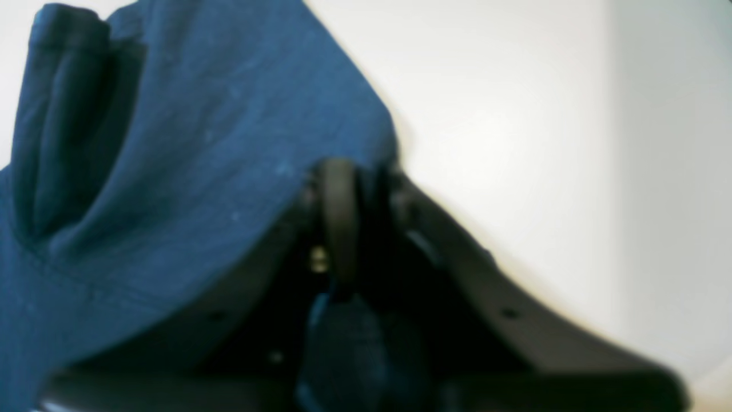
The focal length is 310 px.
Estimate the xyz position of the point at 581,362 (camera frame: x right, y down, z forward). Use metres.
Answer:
(0.033, 0.024, 0.048)

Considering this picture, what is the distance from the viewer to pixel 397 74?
0.124 metres

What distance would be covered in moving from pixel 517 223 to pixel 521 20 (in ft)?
0.273

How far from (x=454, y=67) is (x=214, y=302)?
0.380 feet

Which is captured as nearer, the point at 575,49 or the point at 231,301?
the point at 231,301

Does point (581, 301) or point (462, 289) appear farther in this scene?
point (581, 301)

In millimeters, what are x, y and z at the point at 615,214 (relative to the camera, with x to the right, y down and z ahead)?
(86, 3, 107)

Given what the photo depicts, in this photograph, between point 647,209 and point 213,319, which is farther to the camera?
point 647,209

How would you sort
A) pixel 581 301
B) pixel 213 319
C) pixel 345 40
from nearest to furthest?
1. pixel 213 319
2. pixel 581 301
3. pixel 345 40

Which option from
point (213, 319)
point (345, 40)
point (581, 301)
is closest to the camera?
point (213, 319)

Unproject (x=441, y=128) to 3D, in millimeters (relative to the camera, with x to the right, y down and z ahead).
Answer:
(28, -29, 118)

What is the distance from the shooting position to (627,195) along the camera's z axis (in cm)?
10.9

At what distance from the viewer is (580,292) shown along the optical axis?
10.3cm

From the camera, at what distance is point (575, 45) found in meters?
0.122

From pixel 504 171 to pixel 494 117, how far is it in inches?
0.85

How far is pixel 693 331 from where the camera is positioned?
9.8 centimetres

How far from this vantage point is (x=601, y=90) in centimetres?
11.8

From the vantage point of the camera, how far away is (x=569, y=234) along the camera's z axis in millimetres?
107

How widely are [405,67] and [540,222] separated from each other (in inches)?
3.04

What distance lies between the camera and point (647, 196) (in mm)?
108

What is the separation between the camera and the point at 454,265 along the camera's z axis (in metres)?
0.071

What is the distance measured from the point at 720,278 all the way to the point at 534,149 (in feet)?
0.237

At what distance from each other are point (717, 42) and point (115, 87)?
25.2 centimetres
